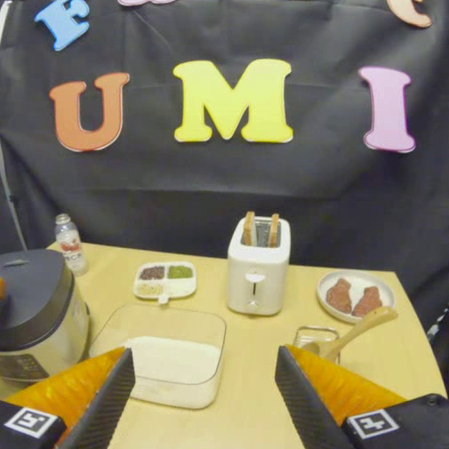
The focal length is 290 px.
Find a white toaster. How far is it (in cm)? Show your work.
Pixel: (256, 261)
Edges: (227, 262), (286, 268)
Apparent span = √((286 − 227)² + (268 − 262)²) = 59 px
Physical span ≈ 11.8 cm
Depth = focal length × physical span ÷ apparent span = 290 × 11.8 ÷ 59 = 58.0 cm
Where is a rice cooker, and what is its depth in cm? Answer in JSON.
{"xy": [23, 331], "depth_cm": 31.4}
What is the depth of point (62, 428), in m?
0.07
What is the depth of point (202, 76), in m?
0.72
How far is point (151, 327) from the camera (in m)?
0.55
